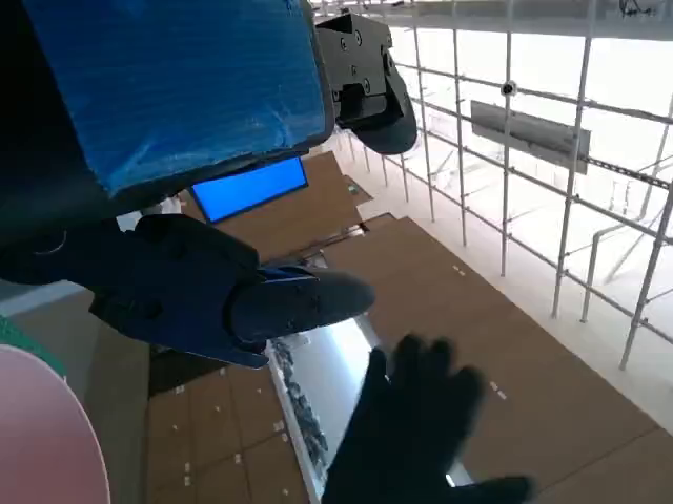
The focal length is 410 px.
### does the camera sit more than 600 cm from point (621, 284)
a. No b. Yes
a

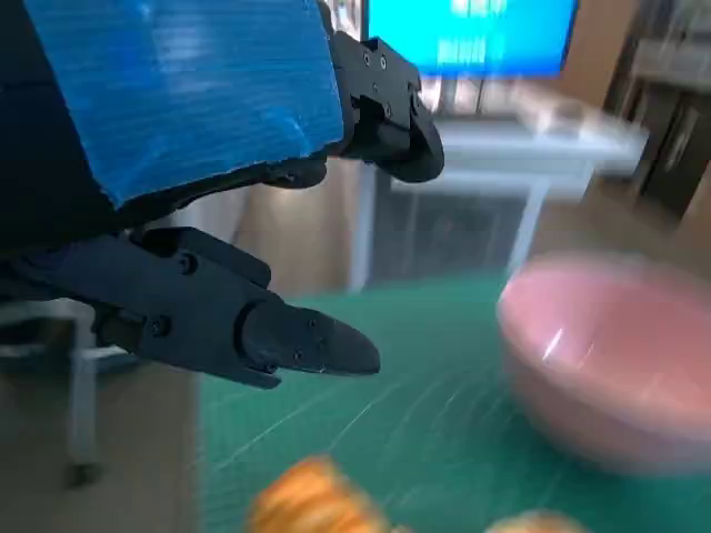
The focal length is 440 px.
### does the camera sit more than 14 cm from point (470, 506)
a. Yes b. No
a

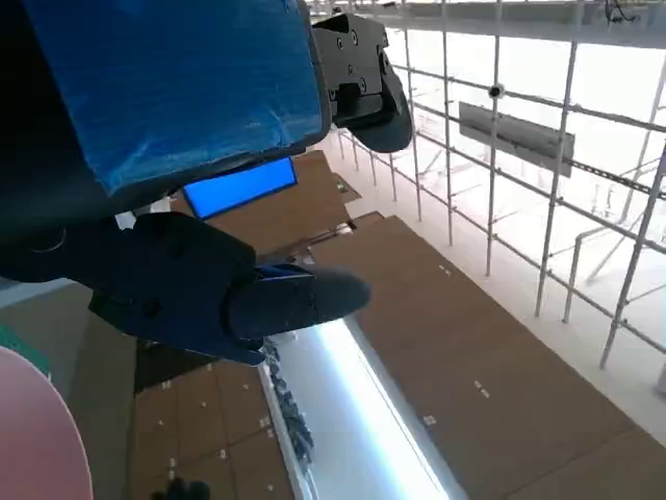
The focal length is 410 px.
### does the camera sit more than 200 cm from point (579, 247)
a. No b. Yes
b

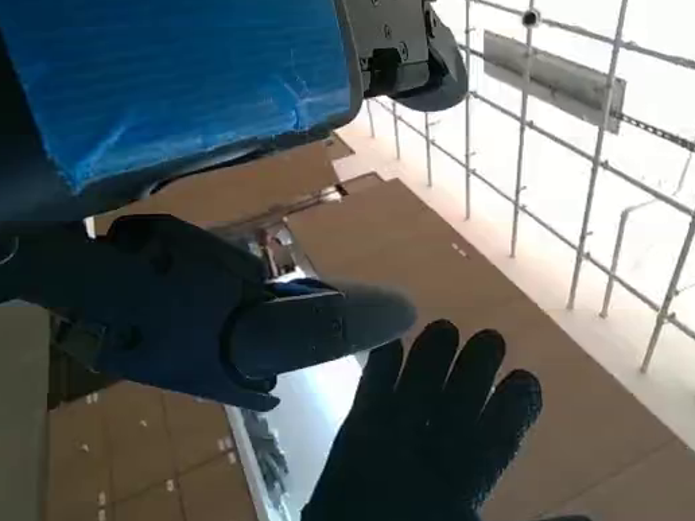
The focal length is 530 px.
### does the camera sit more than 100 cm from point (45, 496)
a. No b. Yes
b

